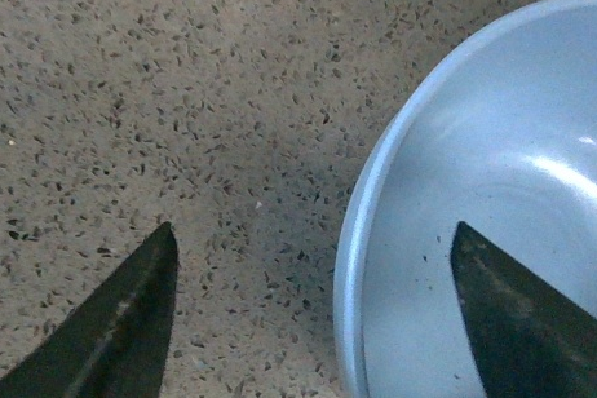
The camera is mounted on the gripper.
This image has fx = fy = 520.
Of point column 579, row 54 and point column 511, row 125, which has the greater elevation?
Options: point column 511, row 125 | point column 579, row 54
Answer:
point column 579, row 54
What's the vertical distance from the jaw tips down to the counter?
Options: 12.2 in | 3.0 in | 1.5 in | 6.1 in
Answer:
1.5 in
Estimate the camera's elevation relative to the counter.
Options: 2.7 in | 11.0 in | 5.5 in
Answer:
5.5 in
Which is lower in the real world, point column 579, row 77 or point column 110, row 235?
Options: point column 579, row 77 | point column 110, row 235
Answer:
point column 110, row 235
